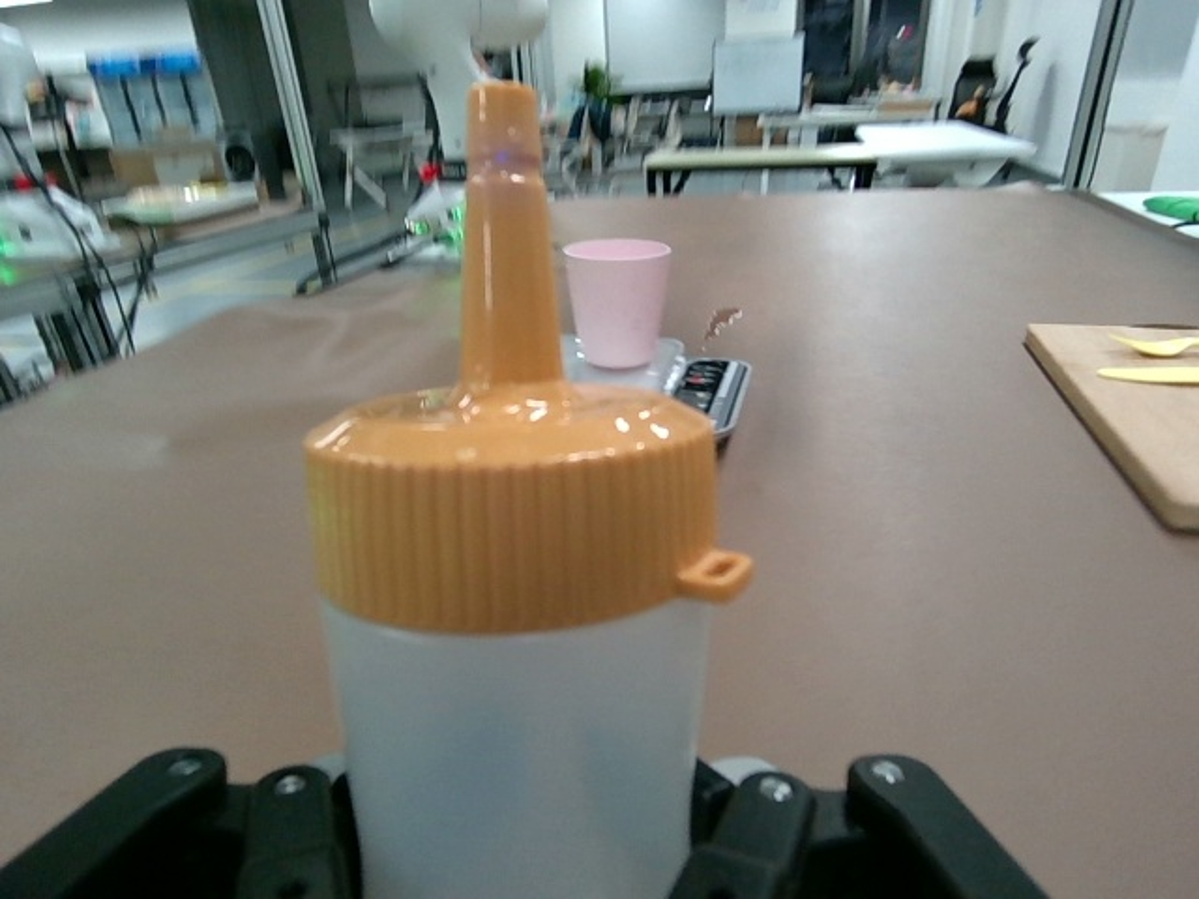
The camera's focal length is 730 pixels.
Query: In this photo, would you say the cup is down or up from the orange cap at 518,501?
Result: Up
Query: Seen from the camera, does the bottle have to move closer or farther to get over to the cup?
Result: Farther
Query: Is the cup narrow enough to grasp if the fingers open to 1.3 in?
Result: Nope
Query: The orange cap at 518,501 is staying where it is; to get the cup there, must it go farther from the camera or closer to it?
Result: Closer
